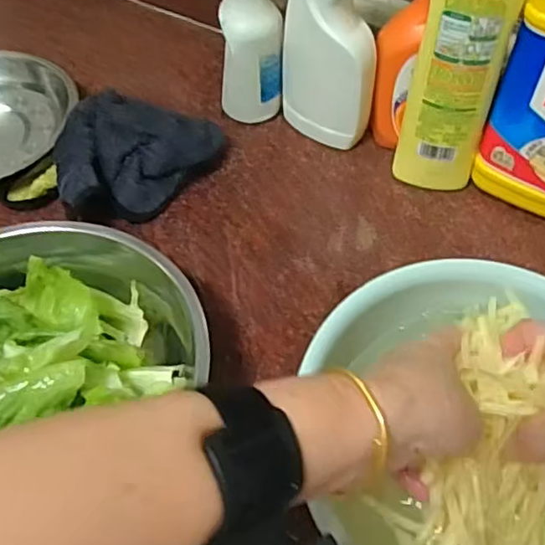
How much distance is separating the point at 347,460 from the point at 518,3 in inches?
13.03

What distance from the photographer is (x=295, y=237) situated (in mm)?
534

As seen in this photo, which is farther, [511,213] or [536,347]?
[511,213]

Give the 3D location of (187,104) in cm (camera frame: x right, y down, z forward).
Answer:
(-8.7, -17.3, 62.5)

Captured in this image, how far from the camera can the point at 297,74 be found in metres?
0.56

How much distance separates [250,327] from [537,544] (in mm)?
237

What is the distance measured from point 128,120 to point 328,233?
0.20 meters

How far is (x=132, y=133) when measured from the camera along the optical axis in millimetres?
540

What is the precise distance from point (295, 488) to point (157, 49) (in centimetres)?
57.4

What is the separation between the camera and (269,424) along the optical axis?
232 mm

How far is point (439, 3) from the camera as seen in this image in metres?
0.42

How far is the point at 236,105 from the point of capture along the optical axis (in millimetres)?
599

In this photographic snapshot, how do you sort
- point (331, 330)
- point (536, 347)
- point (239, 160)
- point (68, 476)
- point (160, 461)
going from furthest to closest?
point (239, 160) > point (331, 330) > point (536, 347) > point (160, 461) > point (68, 476)

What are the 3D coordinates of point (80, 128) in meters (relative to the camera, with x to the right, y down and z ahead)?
(-0.168, -0.127, 0.541)

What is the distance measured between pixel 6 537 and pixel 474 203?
18.81 inches

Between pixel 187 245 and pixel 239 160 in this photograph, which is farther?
pixel 239 160

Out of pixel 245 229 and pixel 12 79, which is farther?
pixel 12 79

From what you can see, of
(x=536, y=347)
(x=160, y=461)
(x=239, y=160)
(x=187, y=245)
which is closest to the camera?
(x=160, y=461)

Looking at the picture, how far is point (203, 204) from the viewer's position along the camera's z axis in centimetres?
55.3

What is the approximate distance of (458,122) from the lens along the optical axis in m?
0.48

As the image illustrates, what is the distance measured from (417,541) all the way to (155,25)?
2.000 ft

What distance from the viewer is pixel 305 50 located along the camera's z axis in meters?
0.53

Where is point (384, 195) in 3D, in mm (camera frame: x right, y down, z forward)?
(103, -71, 555)
